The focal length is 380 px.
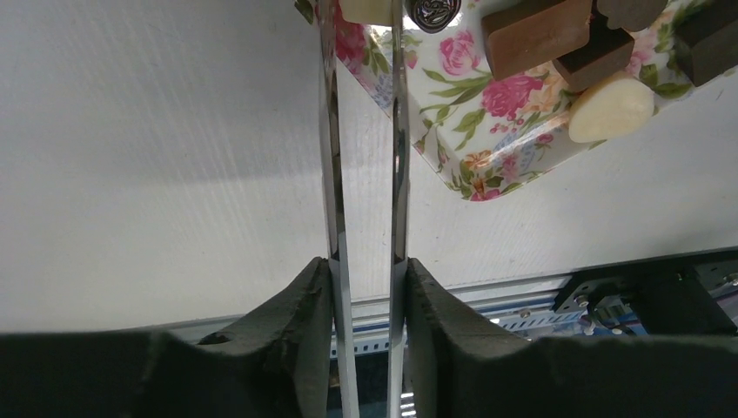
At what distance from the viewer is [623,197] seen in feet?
0.833

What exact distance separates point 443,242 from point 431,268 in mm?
33

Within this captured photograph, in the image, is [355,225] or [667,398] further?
[355,225]

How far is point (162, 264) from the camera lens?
223mm

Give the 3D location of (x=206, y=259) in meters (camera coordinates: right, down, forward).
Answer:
(-0.101, 0.028, 0.227)

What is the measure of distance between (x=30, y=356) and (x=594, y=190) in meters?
0.273

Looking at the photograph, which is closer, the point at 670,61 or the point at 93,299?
the point at 670,61

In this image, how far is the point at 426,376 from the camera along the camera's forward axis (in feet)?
0.218

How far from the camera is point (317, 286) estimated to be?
4.12 inches

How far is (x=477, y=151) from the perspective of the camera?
0.193 metres

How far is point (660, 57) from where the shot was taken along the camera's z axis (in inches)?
6.53

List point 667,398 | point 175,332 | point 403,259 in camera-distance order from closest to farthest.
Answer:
1. point 667,398
2. point 403,259
3. point 175,332

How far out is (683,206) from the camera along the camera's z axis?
27.7cm

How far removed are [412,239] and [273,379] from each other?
0.200 m

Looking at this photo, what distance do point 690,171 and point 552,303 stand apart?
181mm

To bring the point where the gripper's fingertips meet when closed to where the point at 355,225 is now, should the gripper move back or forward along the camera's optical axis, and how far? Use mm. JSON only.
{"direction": "forward", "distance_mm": 76}

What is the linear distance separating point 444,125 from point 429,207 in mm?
62

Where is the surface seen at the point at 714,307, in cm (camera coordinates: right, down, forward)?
(30.1, 8.4, 33.0)

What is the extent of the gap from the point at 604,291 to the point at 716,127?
193 millimetres

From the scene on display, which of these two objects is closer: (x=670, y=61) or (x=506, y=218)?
(x=670, y=61)

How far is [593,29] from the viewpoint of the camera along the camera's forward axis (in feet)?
0.460

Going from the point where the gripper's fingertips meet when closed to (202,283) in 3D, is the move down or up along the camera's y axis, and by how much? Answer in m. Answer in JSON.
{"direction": "down", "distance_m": 0.028}

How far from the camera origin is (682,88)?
0.553 ft

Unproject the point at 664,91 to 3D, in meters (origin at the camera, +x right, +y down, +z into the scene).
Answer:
(0.134, -0.056, 0.172)

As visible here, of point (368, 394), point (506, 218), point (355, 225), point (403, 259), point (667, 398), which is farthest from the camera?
point (368, 394)

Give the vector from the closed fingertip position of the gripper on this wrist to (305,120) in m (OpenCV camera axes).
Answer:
(-0.028, -0.059, 0.015)

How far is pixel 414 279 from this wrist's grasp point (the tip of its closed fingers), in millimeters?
43
